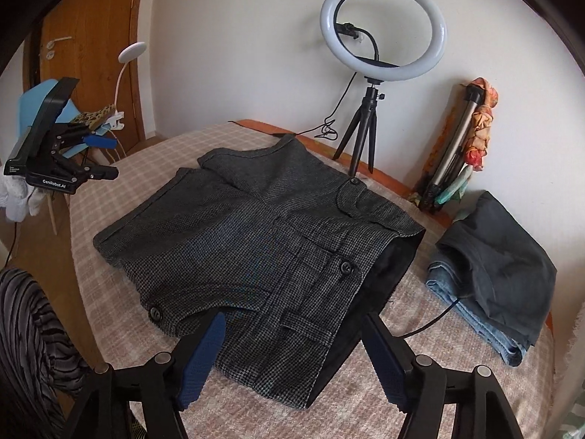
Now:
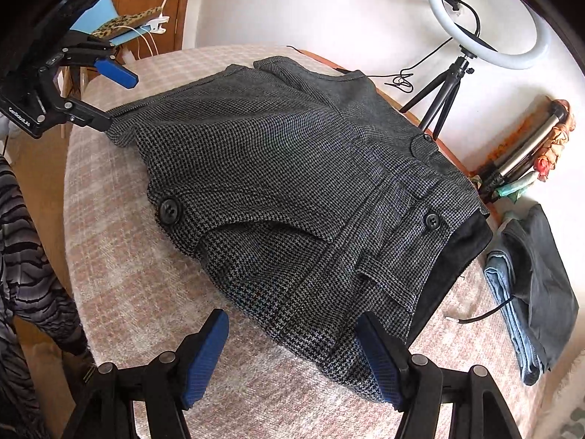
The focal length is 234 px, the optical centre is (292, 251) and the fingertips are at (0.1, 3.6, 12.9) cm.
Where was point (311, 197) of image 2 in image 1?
[244, 281]
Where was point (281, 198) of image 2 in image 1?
[223, 288]
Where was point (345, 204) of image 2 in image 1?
[270, 278]
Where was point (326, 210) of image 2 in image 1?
[255, 288]
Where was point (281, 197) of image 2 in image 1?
[222, 288]
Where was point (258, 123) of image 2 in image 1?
[197, 238]
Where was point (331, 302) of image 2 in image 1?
[260, 350]
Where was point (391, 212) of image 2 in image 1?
[308, 273]
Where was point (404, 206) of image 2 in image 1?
[321, 263]
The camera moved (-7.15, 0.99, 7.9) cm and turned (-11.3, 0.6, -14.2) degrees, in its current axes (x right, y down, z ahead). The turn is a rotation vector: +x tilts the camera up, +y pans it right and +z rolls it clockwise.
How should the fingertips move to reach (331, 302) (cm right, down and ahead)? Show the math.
Match in image 1: (260, 350)
Lens distortion: too large to triangulate
Depth by eye ~ 13.0 cm
Right of the camera = (x - centre x) * depth / focal length = (331 - 292) * 13.0 / 234 = 2.2 cm
Down from the camera = (y - centre y) * depth / focal length = (302 - 251) * 13.0 / 234 = 2.8 cm
Offset = (right, down, depth) - fingertips = (2.2, 2.8, 13.0) - (0.1, 3.6, 12.9) = (2.1, -0.8, 0.1) cm
Between the fingers? maybe
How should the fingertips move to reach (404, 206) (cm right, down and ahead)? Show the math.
Match in image 1: (321, 263)
Lens distortion: too large to triangulate
Depth by eye ~ 19.5 cm
Right of the camera ~ 10.4 cm
Down from the camera ~ -4.2 cm
Offset = (right, down, depth) - fingertips = (10.4, -4.2, 19.5) - (0.1, 3.6, 12.9) = (10.3, -7.8, 6.6) cm
Between the fingers? no
